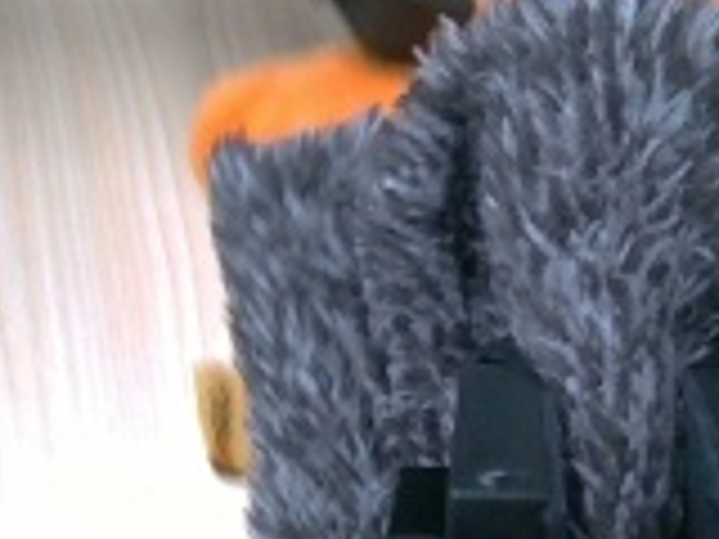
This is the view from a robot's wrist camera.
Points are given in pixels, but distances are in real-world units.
Prompt: Between the spot at pixel column 298, row 87 and the spot at pixel column 586, row 370, what's the distance?
Response: 3.3 inches.

Prompt: How much deeper does the spot at pixel column 298, row 87 sit in the image than the spot at pixel column 617, row 428?
Response: 2.8 inches.

Prompt: Determine the additional camera distance of the spot at pixel column 83, row 307 over the spot at pixel column 348, row 375.
Response: 6.1 inches.

Prompt: What's the camera's distance to the spot at pixel column 159, row 186?
Response: 10.7 inches.

Prompt: In this image, which is closer: the spot at pixel column 586, row 370 or the spot at pixel column 123, row 419?
Response: The spot at pixel column 586, row 370.

Prompt: I want to know how far the spot at pixel column 83, row 307 is from the spot at pixel column 617, row 428.
Response: 7.5 inches.

Prompt: If you stretched a string from the spot at pixel column 123, row 419 straight to the spot at pixel column 159, row 186, how long would it be?
Response: 2.8 inches.

